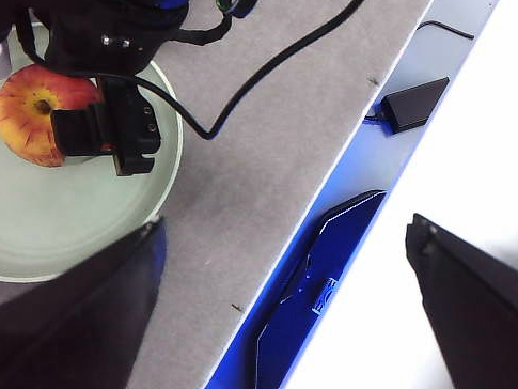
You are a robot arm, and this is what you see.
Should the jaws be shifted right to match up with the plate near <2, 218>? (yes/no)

no

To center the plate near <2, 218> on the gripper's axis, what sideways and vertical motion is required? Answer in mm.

left 210, down 113

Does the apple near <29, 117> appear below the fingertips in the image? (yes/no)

no

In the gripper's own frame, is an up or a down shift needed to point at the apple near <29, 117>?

down

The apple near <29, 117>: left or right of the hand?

left

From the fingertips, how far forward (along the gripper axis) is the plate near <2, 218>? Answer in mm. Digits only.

200

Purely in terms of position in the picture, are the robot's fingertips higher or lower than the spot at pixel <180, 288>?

higher

